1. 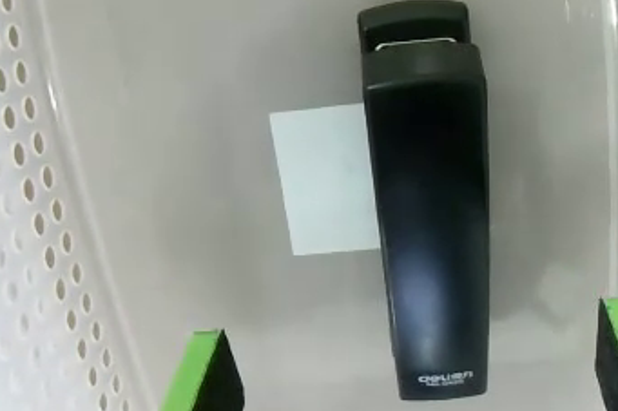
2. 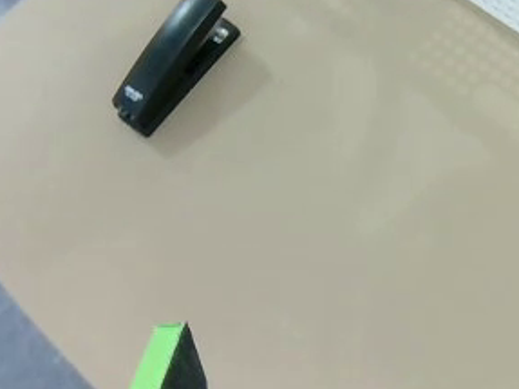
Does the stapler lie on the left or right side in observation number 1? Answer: Right
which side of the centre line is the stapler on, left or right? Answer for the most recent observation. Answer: Left
